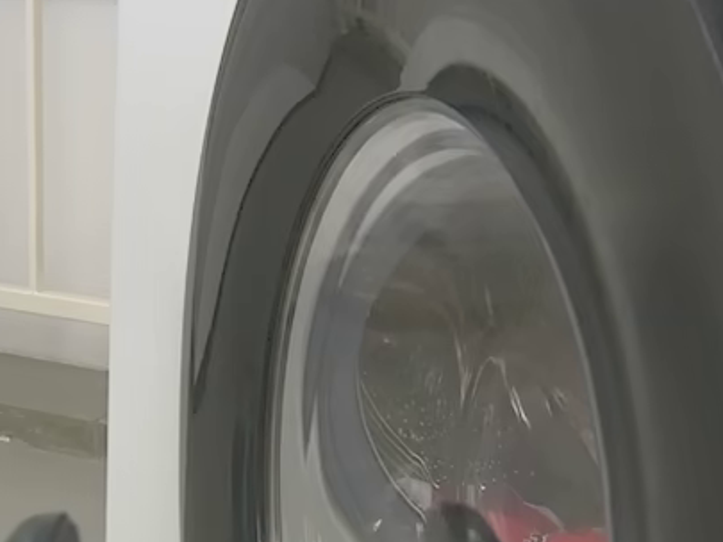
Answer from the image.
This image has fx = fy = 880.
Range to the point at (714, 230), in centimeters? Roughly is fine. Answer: 12 cm.
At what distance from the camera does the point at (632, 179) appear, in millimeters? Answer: 144 mm.
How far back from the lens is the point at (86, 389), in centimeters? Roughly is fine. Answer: 154 cm.
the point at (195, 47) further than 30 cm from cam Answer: Yes.
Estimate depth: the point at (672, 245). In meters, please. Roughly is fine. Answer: 0.13 m.
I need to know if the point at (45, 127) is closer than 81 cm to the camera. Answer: No.
